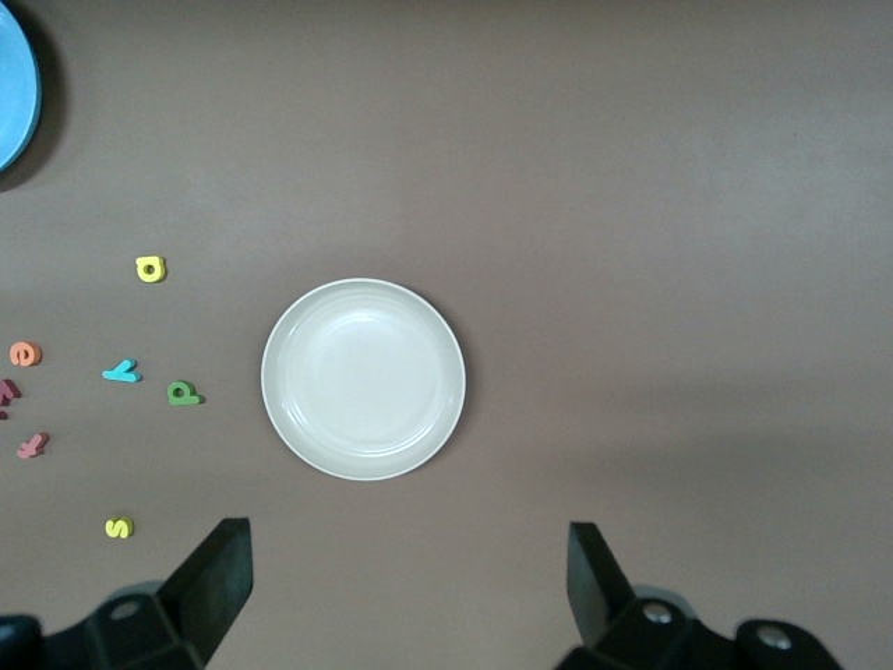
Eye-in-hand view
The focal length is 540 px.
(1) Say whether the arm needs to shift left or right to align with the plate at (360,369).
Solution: left
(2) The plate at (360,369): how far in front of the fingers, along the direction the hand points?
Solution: about 37.6 cm
